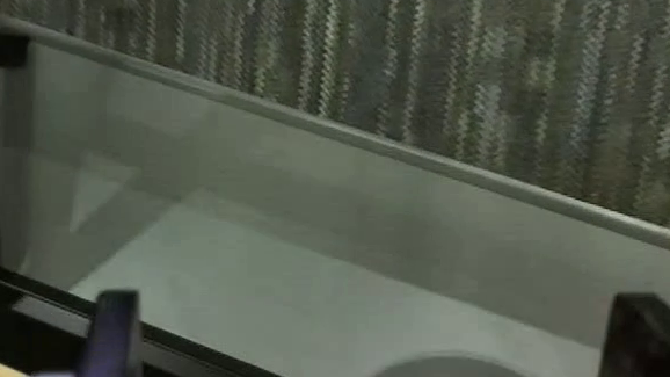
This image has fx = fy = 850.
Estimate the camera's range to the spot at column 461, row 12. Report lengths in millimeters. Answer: 1143 millimeters
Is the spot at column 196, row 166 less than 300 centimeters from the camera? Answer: yes
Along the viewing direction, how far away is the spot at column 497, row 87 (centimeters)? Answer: 115.3 centimeters
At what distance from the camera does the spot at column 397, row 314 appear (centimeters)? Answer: 122.1 centimeters
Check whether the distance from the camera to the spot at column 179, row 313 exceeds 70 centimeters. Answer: yes
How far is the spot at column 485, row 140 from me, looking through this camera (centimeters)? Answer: 116.6 centimeters
